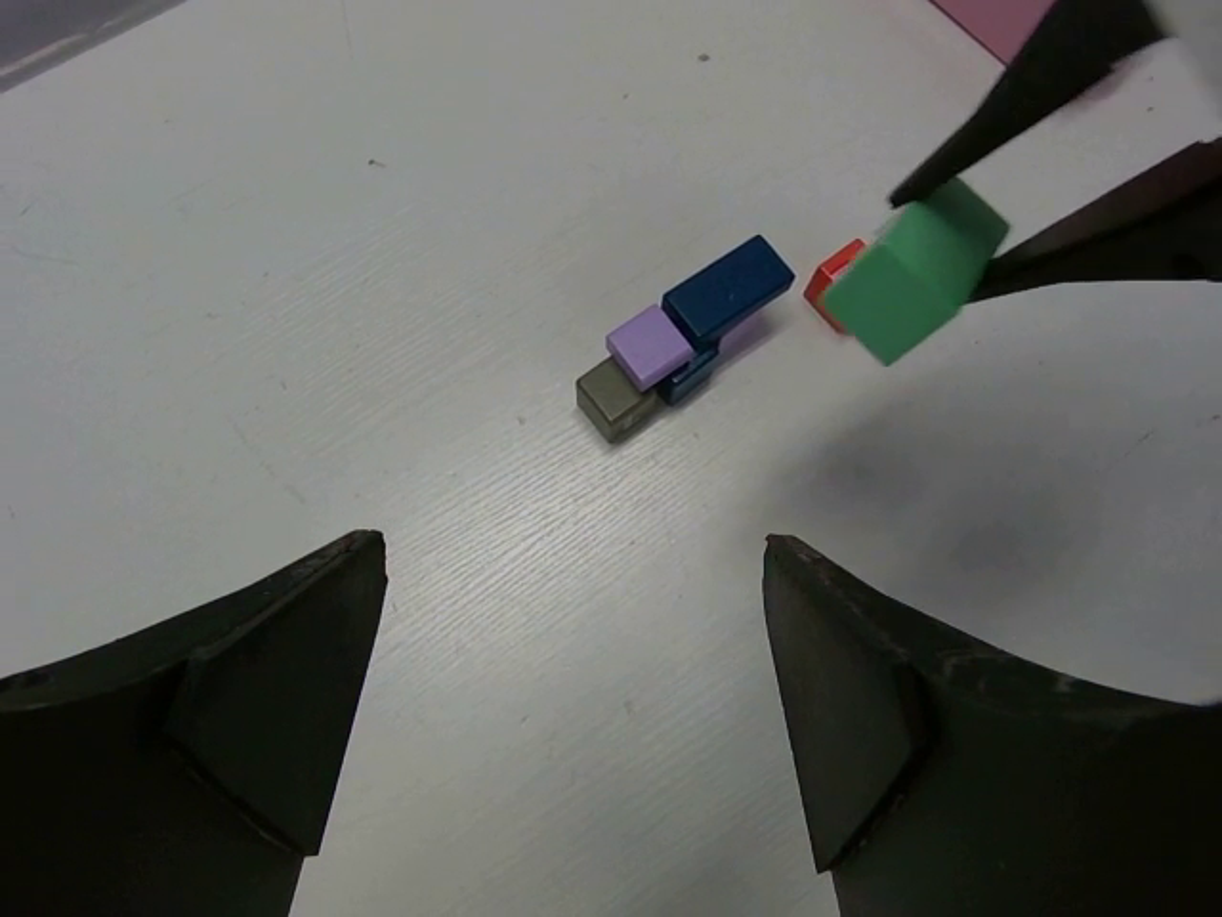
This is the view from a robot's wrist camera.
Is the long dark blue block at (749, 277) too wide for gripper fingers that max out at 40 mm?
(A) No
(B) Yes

A

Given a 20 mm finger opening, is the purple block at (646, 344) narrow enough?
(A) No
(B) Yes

A

